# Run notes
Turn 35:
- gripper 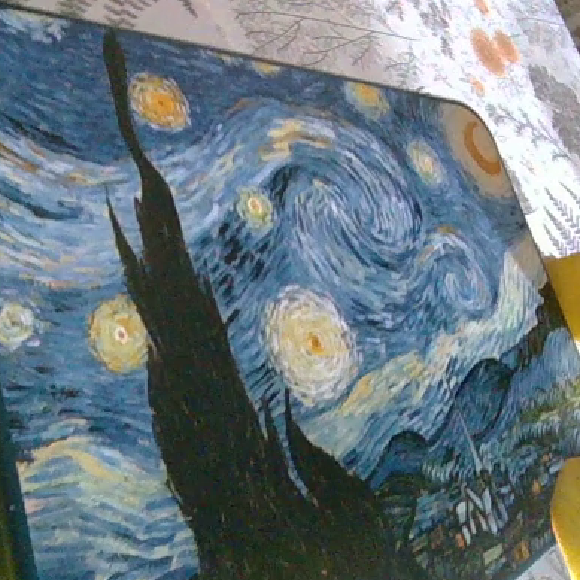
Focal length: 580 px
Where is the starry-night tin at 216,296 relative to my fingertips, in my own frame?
The fingertips will meet the starry-night tin at 216,296 after a gripper-frame move of 0.8 cm to the left, 2.4 cm up and 2.3 cm forward.
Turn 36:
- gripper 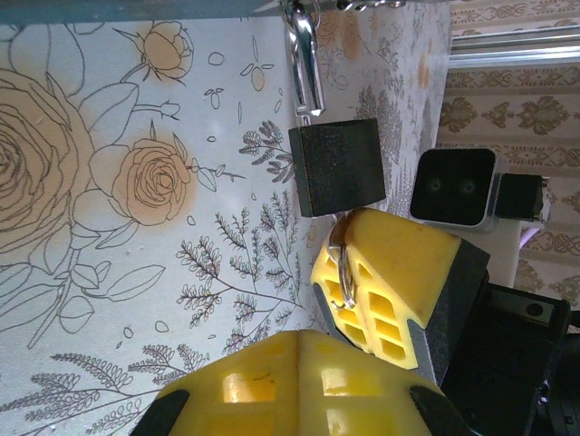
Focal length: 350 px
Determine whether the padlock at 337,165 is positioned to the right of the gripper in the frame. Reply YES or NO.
YES
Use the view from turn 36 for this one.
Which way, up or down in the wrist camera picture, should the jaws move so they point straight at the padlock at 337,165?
To be aimed dead at the padlock at 337,165, I should move in my camera view up.
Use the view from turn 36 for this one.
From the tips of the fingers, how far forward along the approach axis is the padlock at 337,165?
For the fingertips to be even with the padlock at 337,165, the arm must advance 3.6 cm.
